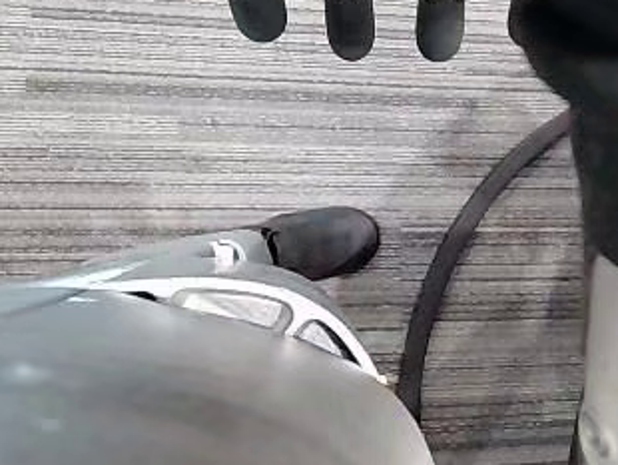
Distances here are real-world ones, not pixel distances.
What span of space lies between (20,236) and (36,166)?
0.07m

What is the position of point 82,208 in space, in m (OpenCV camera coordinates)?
(-0.202, -0.024, 0.595)

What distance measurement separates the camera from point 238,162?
58.4cm

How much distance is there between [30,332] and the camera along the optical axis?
0.12 meters

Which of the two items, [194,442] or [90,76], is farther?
[90,76]

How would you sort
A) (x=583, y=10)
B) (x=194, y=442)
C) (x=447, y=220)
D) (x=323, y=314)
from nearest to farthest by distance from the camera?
1. (x=583, y=10)
2. (x=194, y=442)
3. (x=323, y=314)
4. (x=447, y=220)

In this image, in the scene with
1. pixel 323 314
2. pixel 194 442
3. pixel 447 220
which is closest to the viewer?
pixel 194 442

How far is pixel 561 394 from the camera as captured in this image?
583mm

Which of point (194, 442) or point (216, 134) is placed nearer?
point (194, 442)

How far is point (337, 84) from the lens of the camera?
0.58m

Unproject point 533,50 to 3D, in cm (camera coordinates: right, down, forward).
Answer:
(2.6, -2.1, 6.6)

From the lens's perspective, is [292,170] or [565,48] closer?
[565,48]

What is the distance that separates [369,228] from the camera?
1.847 feet

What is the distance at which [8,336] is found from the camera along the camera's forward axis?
0.11 meters

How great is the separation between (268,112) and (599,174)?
534 mm

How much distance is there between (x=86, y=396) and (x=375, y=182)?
492 millimetres

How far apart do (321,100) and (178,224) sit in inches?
6.97

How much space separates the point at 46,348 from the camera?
0.11 meters

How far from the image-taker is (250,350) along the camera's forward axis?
0.13m

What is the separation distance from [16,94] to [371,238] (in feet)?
1.15

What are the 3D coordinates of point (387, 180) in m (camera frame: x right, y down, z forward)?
(0.077, -0.050, 0.576)

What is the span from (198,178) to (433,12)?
428mm

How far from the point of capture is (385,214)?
0.58m
